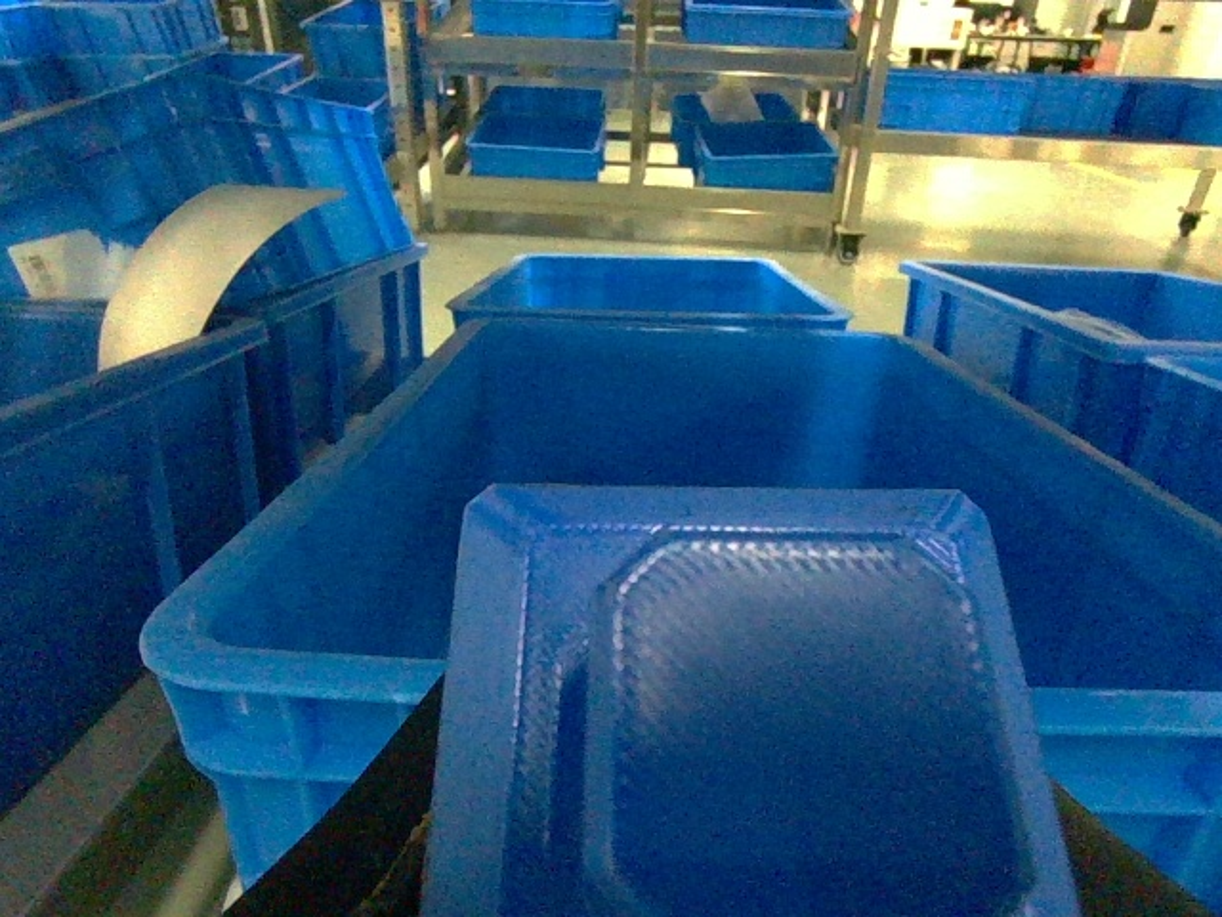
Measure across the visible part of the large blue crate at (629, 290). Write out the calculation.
Real span ≈ 32.1 cm
Edges: (470, 289), (818, 293)
Span in pixels = √((818 − 470)² + (293 − 289)²) = 348 px
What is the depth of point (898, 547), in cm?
6.6
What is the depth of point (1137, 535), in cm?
29.5
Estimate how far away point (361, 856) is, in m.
0.061
